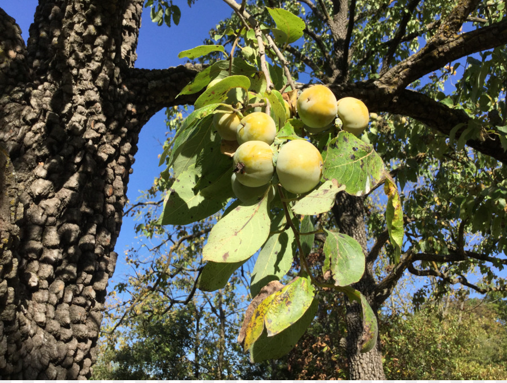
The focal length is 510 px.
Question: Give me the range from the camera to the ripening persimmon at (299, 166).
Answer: 410 millimetres, roughly.

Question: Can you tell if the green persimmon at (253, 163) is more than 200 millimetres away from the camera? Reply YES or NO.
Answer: YES

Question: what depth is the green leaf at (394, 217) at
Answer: It's 457 millimetres away.

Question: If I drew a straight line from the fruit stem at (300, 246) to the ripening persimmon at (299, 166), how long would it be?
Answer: It comes to 97 millimetres.

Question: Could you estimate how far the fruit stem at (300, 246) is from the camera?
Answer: Around 474 millimetres.

